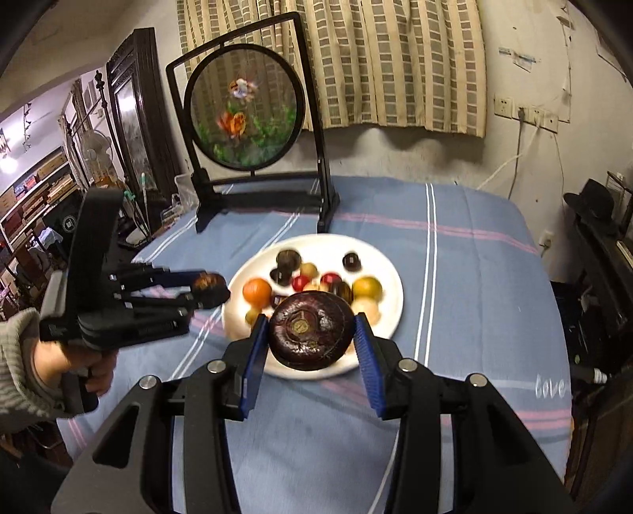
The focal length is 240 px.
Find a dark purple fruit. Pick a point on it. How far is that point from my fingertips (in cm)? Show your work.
Where the fingertips would meet: pixel (315, 325), depth ~ 12.9 cm
Dark purple fruit: pixel (313, 325), depth ~ 10.9 cm
Ahead = object depth - fingertip depth = 10.9 - 12.9 = -2.0 cm
Right of the fingertips ~ -0.1 cm
Down from the fingertips ~ -0.6 cm
Distance = sqrt(ahead**2 + right**2 + down**2) = sqrt((-2.0)**2 + (-0.1)**2 + (-0.6)**2) = 2.1 cm
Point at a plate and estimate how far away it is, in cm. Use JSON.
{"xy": [326, 250], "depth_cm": 41.8}
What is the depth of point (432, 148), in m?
0.895
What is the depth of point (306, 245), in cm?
42.8
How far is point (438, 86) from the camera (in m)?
0.596
